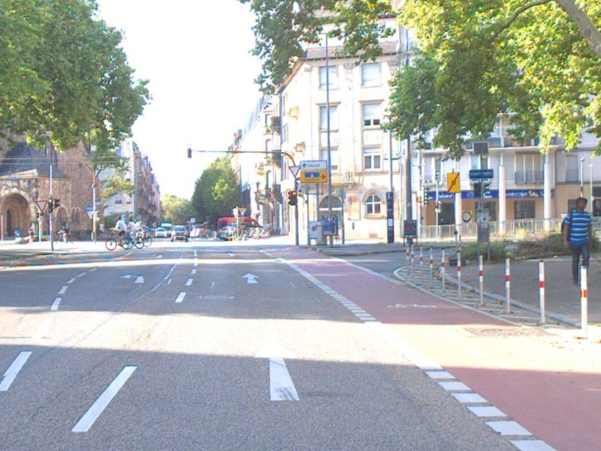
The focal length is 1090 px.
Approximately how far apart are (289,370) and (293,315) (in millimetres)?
6337

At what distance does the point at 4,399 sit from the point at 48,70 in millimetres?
43562

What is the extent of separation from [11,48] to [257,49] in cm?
1862

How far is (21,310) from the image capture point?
18.1 metres

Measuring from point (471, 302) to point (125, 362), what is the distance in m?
10.3

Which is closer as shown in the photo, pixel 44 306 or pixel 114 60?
pixel 44 306

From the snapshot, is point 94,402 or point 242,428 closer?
point 242,428

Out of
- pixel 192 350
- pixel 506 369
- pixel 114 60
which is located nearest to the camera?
pixel 506 369

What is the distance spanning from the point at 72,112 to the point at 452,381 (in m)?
52.2

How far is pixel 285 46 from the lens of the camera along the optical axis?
2767 centimetres

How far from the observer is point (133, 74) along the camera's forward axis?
65.9m

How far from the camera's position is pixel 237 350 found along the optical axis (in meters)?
12.7

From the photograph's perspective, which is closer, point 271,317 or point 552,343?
point 552,343

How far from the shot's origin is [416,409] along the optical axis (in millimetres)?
8914

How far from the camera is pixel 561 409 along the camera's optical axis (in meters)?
8.95

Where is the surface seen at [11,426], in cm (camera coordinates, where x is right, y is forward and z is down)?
(-212, 799, 140)

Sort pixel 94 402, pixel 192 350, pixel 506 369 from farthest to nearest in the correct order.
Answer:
pixel 192 350, pixel 506 369, pixel 94 402

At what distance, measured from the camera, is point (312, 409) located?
29.1 ft

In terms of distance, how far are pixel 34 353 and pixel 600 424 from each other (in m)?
6.73

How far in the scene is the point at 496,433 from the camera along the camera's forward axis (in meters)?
7.93

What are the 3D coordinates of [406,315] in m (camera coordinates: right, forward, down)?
(1.70, 17.67, 1.39)

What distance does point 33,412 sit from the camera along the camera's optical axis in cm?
865

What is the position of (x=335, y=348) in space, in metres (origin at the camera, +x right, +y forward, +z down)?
(0.42, 13.09, 1.41)
